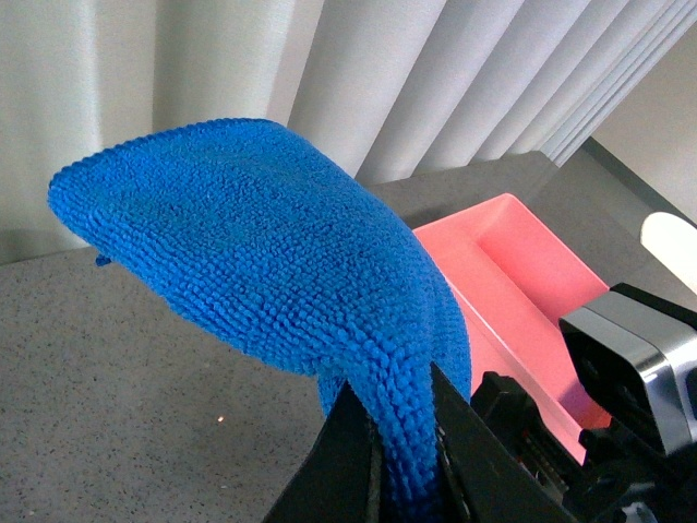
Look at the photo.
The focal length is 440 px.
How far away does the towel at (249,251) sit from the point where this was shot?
roughly 10.6 centimetres
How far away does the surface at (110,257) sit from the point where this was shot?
roughly 10.9 centimetres
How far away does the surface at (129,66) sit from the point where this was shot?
roughly 33.4 centimetres
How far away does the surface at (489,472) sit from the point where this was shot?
roughly 6.2 centimetres
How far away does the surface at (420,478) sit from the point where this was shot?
roughly 6.6 centimetres
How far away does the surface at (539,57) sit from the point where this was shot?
roughly 67.0 centimetres
